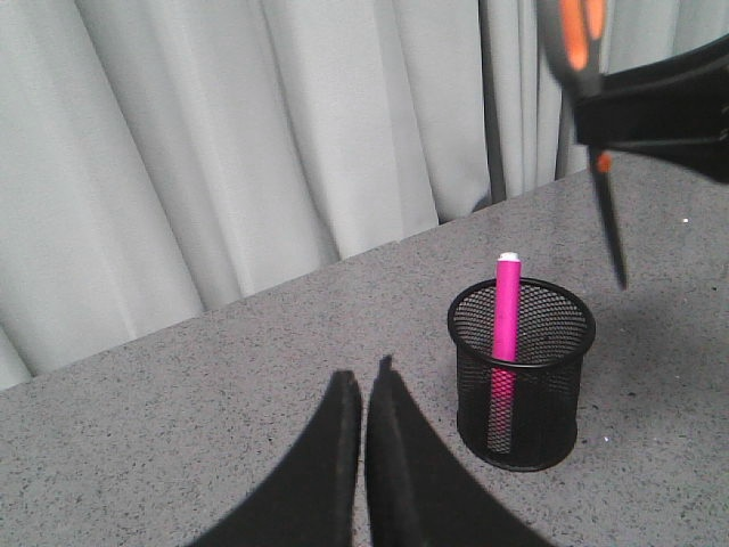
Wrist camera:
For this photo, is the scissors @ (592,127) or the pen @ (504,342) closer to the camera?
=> It looks like the scissors is nearer.
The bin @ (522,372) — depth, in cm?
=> Maybe 31.7cm.
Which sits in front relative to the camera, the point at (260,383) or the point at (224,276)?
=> Looks like the point at (260,383).
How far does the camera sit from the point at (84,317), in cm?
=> Close to 51.7cm.
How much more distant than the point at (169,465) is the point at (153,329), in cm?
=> Something like 13.3cm.
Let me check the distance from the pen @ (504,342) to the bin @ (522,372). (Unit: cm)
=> approx 3.2cm
